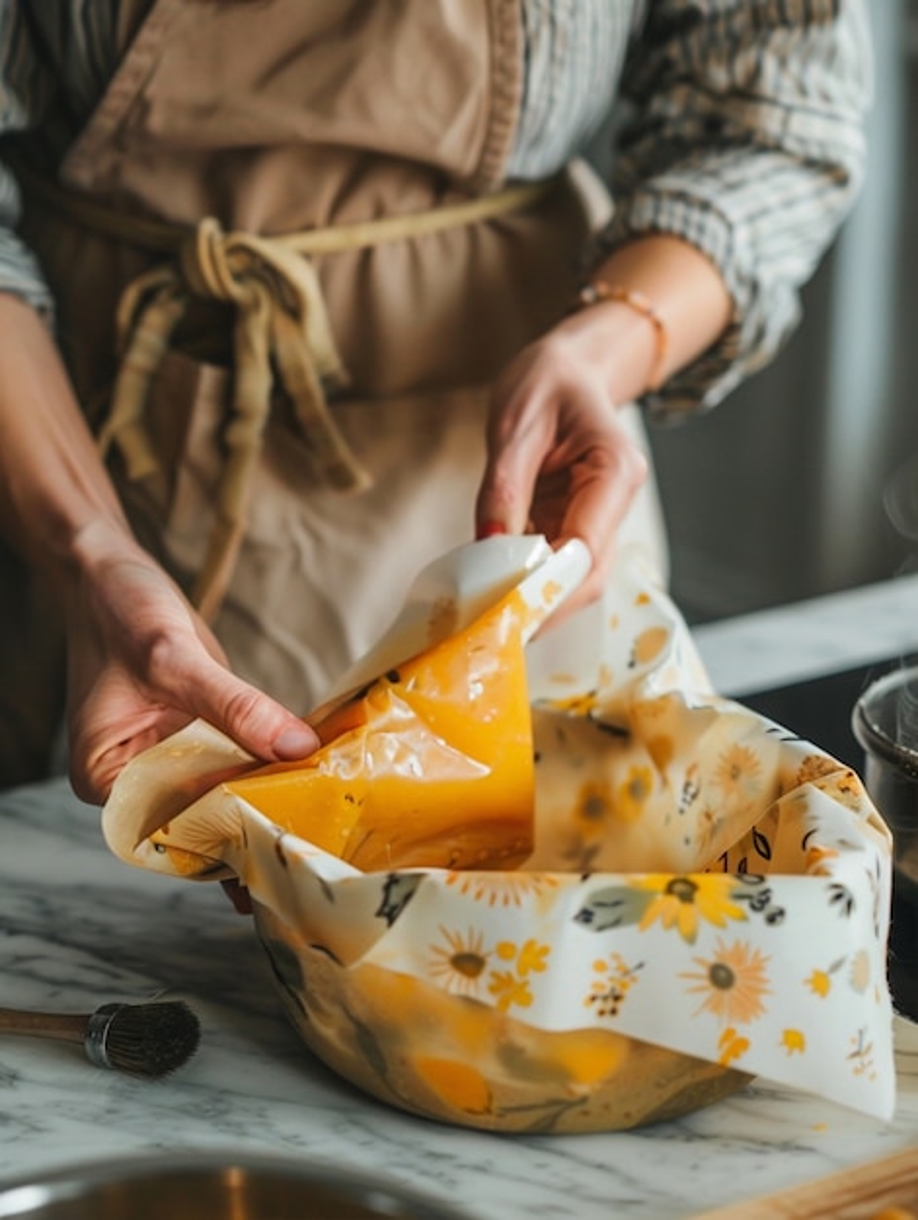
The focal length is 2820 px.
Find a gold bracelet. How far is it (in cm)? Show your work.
Location: (636, 305)
Endpoints: (595, 279), (665, 359)
Apparent span = √((665 − 595)² + (359 − 279)²) = 106 px
True span ≈ 6.0 cm
Distance from the camera = focal length × true span ÷ apparent span = 2820 × 6.0 ÷ 106 = 159.6 cm
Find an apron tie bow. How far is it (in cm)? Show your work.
Location: (260, 365)
Endpoints: (213, 610), (217, 221)
Apparent span = √((217 − 213)² + (610 − 221)²) = 389 px
True span ≈ 22.3 cm
Distance from the camera = focal length × true span ÷ apparent span = 2820 × 22.3 ÷ 389 = 161.7 cm
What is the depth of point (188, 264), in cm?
159.6
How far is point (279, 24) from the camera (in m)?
1.56
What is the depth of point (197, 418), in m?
1.63
